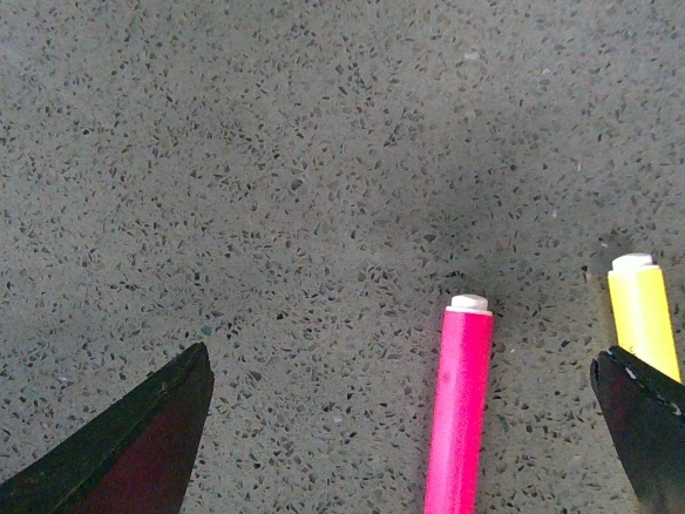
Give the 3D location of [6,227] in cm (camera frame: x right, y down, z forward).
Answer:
(-13.3, -1.2, 18.7)

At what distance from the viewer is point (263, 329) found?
0.549 feet

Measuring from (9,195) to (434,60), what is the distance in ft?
0.574

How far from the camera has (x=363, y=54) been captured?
175 mm

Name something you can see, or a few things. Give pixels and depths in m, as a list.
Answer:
- pink pen (461,425): 0.144 m

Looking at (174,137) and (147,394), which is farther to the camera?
(174,137)

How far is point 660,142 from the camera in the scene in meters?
0.156

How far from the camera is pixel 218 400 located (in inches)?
6.55

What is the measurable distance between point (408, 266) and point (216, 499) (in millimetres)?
105

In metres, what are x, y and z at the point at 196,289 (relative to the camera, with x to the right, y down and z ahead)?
(-0.053, 0.012, 0.173)

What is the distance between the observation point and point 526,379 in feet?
0.501

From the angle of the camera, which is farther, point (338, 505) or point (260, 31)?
point (260, 31)

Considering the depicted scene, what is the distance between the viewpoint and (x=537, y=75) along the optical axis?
16.5cm

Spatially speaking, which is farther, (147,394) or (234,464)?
(234,464)

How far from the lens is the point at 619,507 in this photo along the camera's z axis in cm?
14.4

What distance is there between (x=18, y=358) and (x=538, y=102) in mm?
215

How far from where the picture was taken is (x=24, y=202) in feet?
0.616

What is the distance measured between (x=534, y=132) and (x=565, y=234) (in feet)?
0.124
